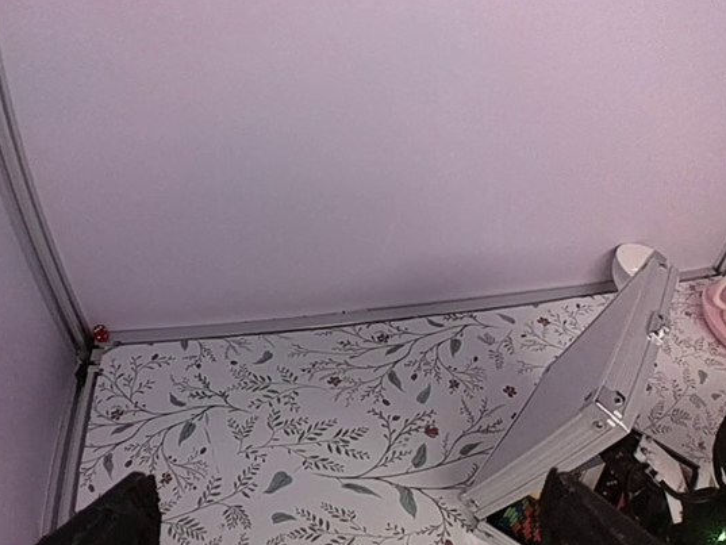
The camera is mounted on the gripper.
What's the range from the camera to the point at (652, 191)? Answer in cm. approx. 62.0 cm
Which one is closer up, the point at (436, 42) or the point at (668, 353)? the point at (436, 42)
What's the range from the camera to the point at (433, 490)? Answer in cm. approx. 42.9 cm
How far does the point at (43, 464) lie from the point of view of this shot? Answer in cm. approx. 41.8 cm
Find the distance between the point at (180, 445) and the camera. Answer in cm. approx. 44.5 cm
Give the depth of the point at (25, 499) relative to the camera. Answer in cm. approx. 35.9 cm
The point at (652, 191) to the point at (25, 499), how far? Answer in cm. approx. 93.3 cm
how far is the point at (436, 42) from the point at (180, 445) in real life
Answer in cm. approx. 50.0 cm
